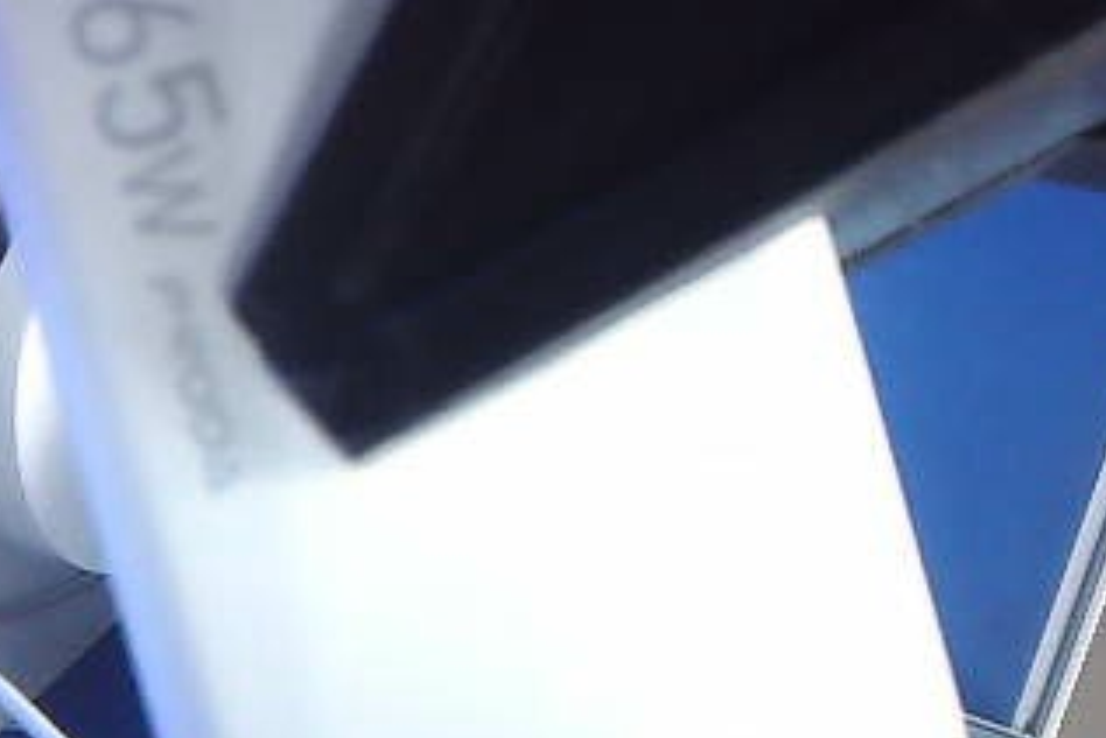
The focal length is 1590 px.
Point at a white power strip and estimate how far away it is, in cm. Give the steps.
Location: (554, 711)
Edges: (113, 574), (863, 359)
Span in pixels = √((863 − 113)² + (574 − 359)²) = 780 px
Real span ≈ 4.3 cm
Distance = focal length × real span / span in pixels = 1590 × 4.3 / 780 = 8.8 cm
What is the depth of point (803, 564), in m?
0.089
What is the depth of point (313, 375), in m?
0.082
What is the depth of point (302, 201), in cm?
8.2
